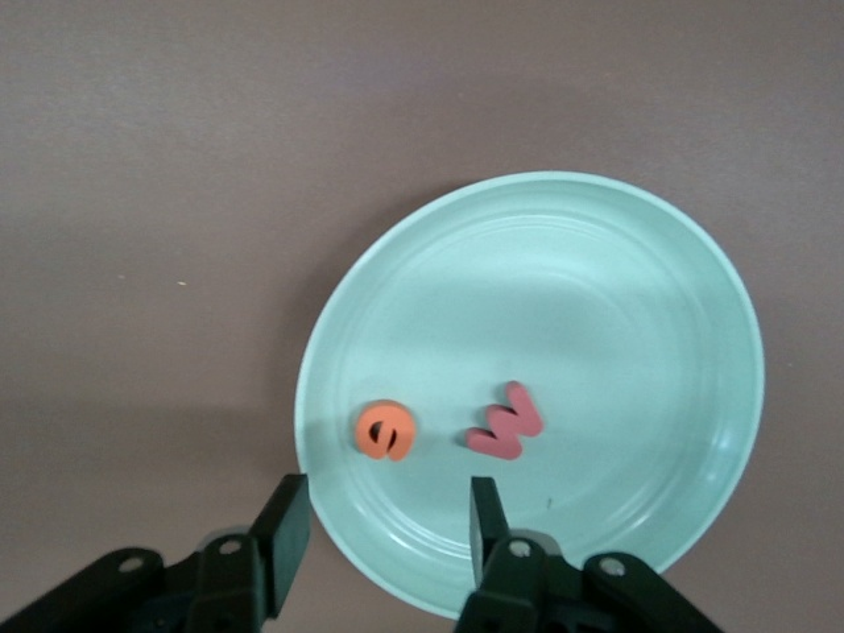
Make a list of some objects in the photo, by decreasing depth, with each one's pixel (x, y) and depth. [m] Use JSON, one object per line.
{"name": "mint green plate", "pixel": [636, 340], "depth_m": 0.229}
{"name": "red foam letter", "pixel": [521, 417], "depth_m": 0.229}
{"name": "orange foam letter", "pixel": [385, 427], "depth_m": 0.220}

